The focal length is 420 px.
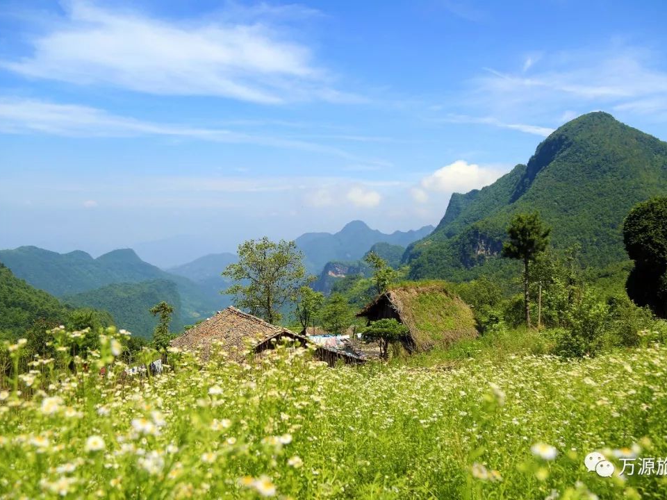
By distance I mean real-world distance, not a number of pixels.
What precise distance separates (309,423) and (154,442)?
166 cm

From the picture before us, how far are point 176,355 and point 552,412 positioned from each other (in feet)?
14.7

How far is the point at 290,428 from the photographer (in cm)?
361

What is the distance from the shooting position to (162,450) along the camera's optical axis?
8.35 feet

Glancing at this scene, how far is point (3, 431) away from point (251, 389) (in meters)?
1.79

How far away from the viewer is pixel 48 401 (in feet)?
8.34

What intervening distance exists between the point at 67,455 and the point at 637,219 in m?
29.3

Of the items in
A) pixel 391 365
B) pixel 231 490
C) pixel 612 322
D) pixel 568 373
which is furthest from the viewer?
pixel 391 365

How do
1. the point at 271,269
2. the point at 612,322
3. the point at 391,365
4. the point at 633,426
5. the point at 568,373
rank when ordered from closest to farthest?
the point at 633,426 < the point at 568,373 < the point at 612,322 < the point at 391,365 < the point at 271,269

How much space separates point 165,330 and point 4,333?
36537mm

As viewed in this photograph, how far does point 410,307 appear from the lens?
81.8 ft

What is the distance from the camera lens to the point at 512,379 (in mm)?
7474

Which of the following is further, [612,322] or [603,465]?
[612,322]

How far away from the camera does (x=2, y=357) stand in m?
6.30

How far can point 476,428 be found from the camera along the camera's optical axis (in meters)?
4.02

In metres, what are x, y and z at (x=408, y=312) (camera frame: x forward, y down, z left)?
(24.53, 3.69, -4.42)

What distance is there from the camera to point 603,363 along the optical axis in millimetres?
8054

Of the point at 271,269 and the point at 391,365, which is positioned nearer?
the point at 391,365

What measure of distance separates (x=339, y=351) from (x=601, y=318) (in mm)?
14765

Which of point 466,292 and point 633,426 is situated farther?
point 466,292

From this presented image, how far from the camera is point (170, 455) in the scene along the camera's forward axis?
231 cm

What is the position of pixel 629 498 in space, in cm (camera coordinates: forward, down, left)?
(277, 168, -199)

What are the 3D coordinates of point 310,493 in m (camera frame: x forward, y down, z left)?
(3.14, 1.83, 0.17)
